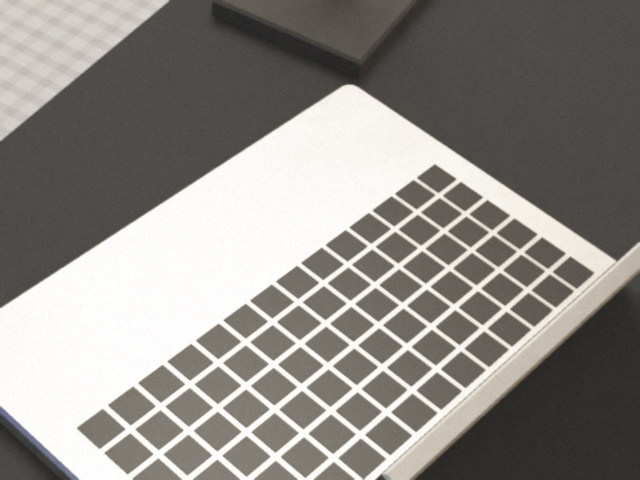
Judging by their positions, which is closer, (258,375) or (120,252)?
(258,375)

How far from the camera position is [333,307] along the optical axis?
2.328ft

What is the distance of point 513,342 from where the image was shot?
0.705 m

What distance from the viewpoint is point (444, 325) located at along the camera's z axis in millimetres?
709

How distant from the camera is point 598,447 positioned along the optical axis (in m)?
0.682

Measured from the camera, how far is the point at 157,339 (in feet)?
2.250

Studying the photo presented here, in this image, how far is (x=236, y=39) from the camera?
34.16 inches

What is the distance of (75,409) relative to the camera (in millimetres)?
653

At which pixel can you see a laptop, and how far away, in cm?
[299, 313], 70.5 cm

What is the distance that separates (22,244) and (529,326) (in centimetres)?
26.8

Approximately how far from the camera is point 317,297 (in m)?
0.713

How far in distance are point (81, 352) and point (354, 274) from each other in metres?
0.147

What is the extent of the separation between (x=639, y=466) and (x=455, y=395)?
95 mm

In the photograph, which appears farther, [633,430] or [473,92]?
[473,92]

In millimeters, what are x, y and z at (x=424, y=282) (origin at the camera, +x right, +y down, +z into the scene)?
(54, 22, 728)

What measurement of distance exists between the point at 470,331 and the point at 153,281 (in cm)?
16.3

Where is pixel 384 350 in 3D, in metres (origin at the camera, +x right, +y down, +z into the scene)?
(0.032, 0.055, 0.694)

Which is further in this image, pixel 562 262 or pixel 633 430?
pixel 562 262
